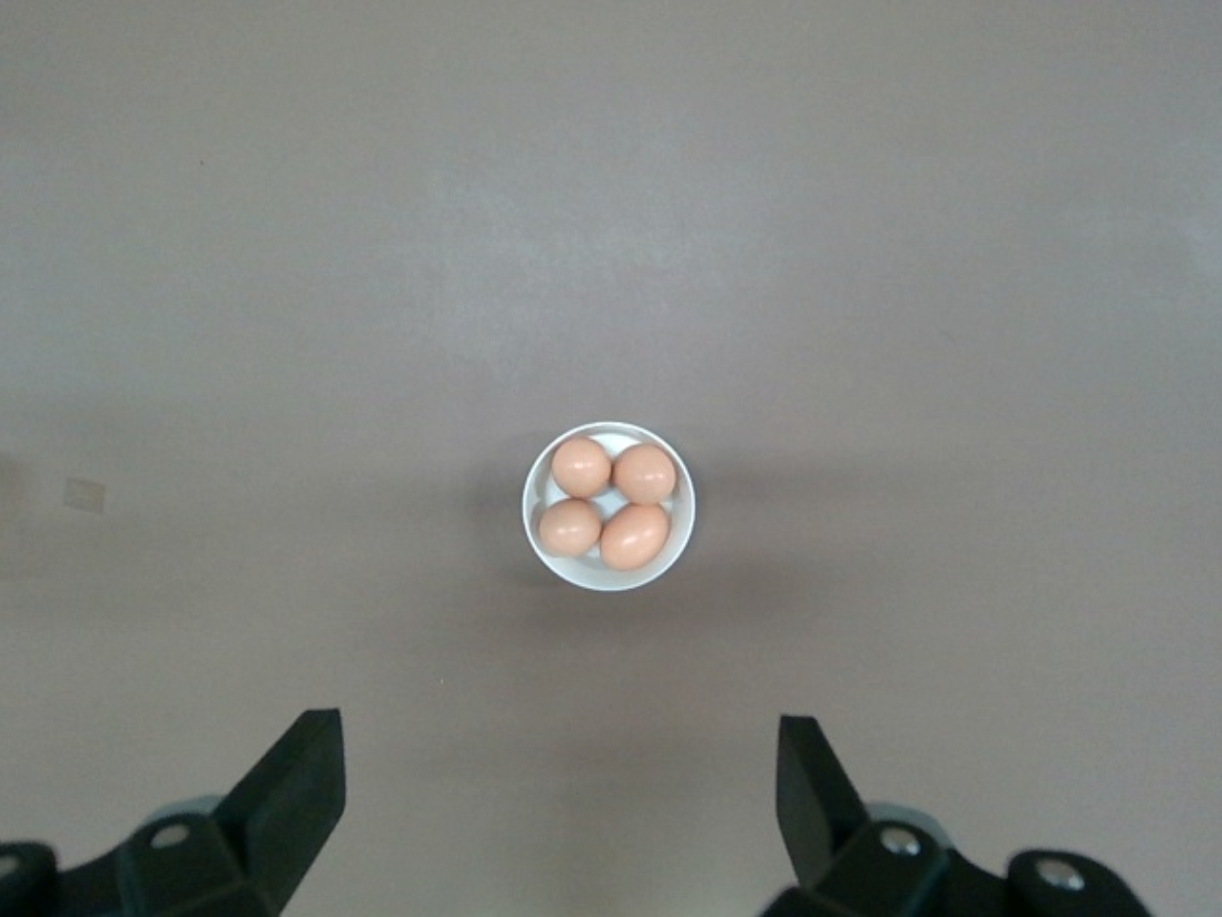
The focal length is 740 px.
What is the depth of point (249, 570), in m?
0.560
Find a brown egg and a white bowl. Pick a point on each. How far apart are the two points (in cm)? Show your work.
Brown egg: pixel (634, 535), depth ≈ 51.0 cm
White bowl: pixel (583, 572), depth ≈ 52.2 cm
Offset across the image ≈ 4.5 cm
Depth offset = 52.2 - 51.0 = 1.2 cm
Straight-line distance = sqrt(offset across the image^2 + depth offset^2) = sqrt(4.5^2 + 1.2^2) = 4.7 cm
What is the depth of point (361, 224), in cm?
52.5
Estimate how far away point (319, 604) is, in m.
0.564
